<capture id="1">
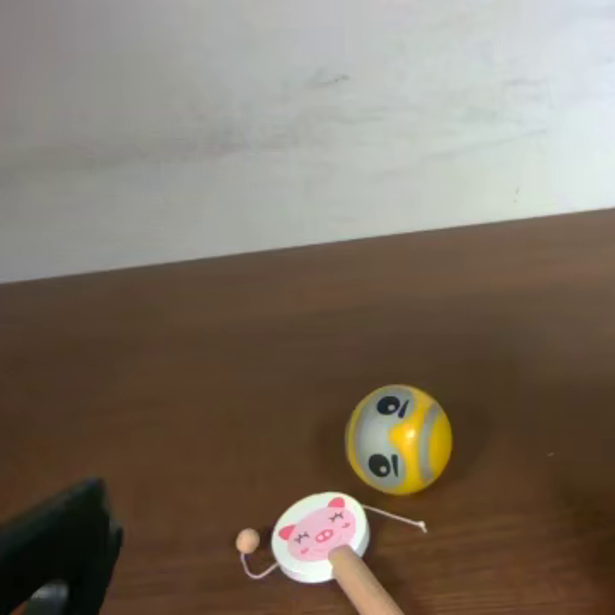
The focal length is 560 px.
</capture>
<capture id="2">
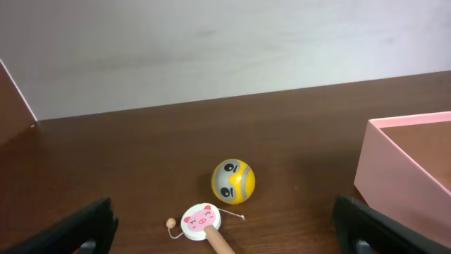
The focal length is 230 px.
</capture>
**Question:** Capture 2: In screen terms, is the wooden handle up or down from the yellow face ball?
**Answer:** Down.

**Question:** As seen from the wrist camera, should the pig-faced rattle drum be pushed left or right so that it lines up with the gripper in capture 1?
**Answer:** Right.

